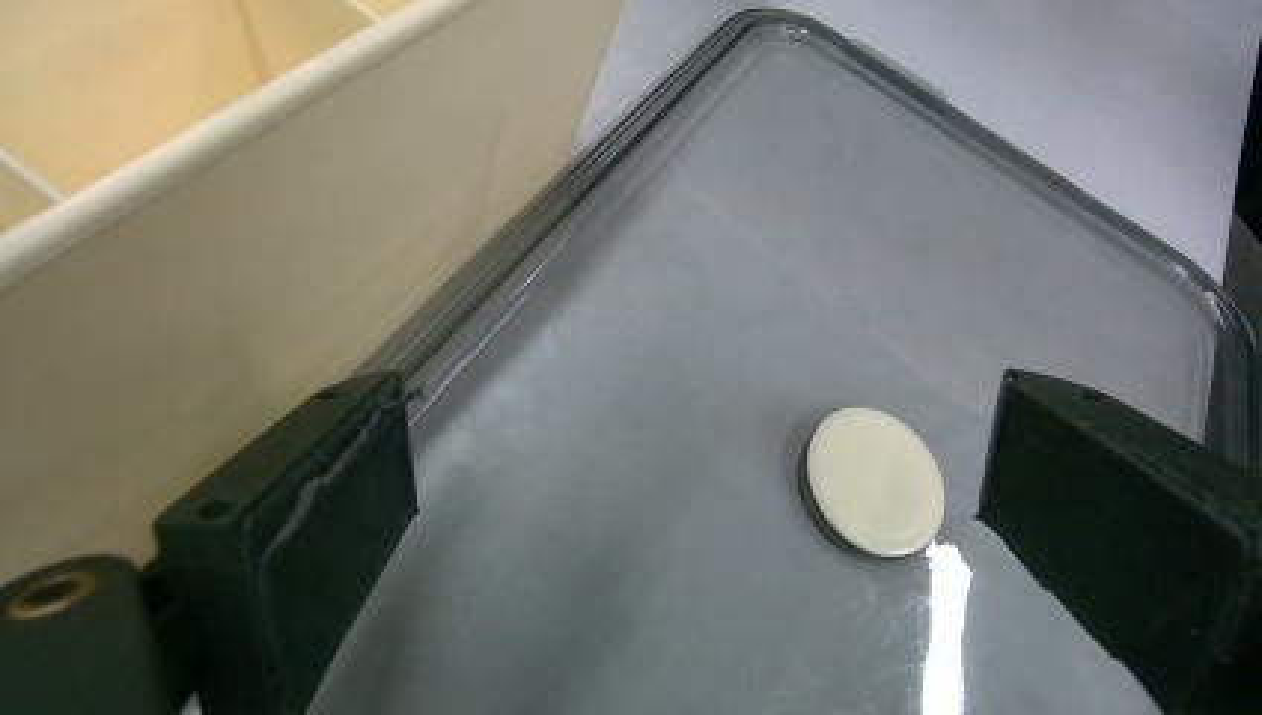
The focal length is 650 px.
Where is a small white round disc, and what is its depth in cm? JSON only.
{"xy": [873, 478], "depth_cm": 14.9}
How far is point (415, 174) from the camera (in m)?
0.099
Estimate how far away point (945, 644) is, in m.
0.140
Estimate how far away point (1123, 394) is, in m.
0.190
